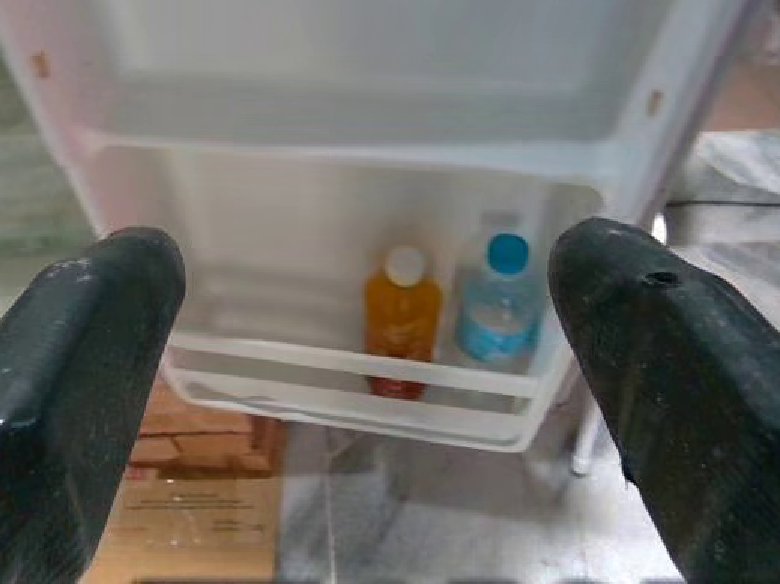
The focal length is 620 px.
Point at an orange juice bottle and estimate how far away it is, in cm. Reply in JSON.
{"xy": [405, 299], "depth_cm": 50.2}
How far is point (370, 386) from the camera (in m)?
0.557
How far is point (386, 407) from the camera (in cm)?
56.6
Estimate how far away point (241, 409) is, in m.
0.596
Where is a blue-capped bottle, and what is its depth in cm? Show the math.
Location: (501, 302)
Endpoints: (460, 293), (540, 301)
Apparent size = √((540 − 460)² + (301 − 293)²) = 80 px
True size ≈ 6.4 cm
Distance from the camera = focal length × true size / apparent size = 620 × 6.4 / 80 = 49.6 cm
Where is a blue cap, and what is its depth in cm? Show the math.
Location: (507, 252)
Endpoints: (487, 253), (528, 253)
Apparent size = 528 − 487 = 41 px
True size ≈ 3.0 cm
Distance from the camera = focal length × true size / apparent size = 620 × 3.0 / 41 = 45.4 cm
